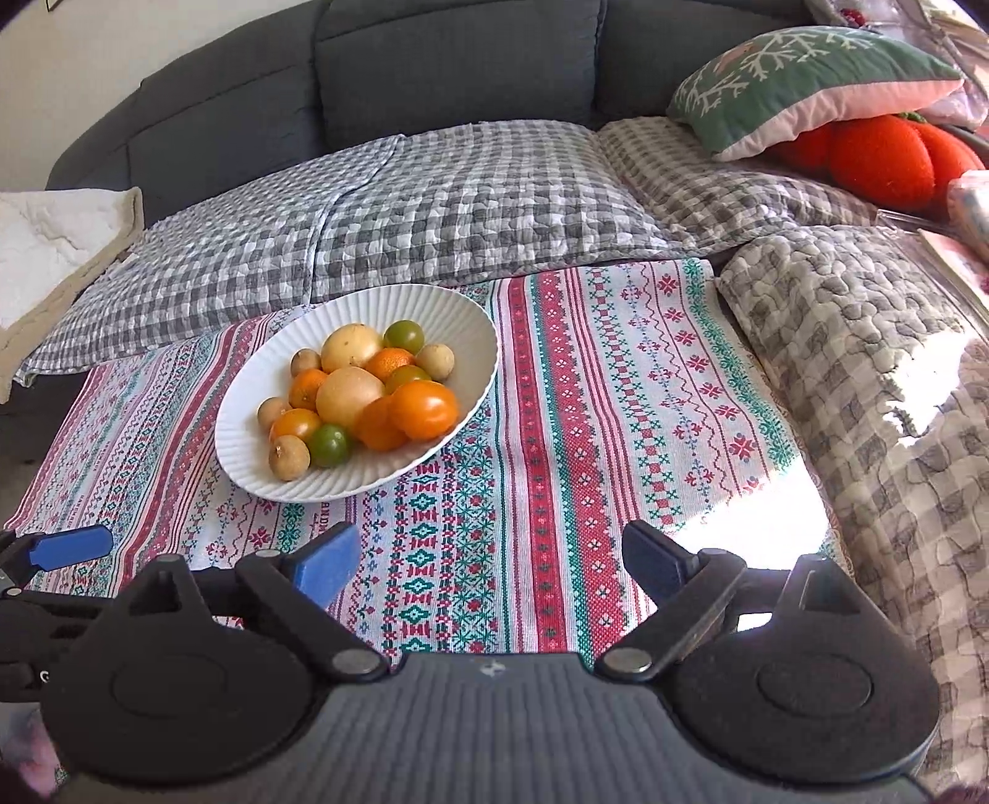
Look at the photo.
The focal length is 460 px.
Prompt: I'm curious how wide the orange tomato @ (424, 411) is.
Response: The span of the orange tomato @ (424, 411) from edge to edge is 0.037 m.

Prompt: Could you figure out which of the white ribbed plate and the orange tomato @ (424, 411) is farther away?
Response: Of the white ribbed plate and the orange tomato @ (424, 411), the one with the larger depth is the white ribbed plate.

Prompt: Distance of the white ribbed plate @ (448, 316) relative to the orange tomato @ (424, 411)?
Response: The actual distance between the orange tomato @ (424, 411) and the white ribbed plate @ (448, 316) is close to 0.124 m.

